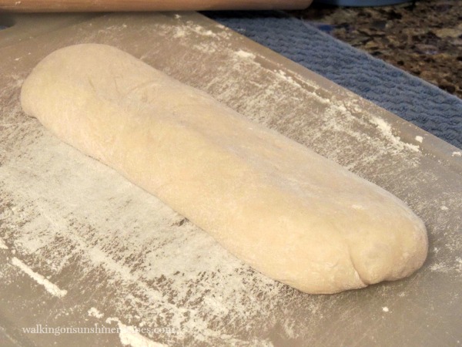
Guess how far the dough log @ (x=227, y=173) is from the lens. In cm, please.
About 67.6 cm.
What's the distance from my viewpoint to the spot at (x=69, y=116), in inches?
It's about 29.2 in away.
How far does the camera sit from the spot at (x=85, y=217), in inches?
It's roughly 27.6 in from the lens.
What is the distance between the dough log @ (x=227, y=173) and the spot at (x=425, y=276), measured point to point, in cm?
Straight line: 15.0 cm.
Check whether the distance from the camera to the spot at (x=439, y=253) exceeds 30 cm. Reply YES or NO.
YES.
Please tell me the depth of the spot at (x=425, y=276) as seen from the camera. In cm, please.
68.0 cm.
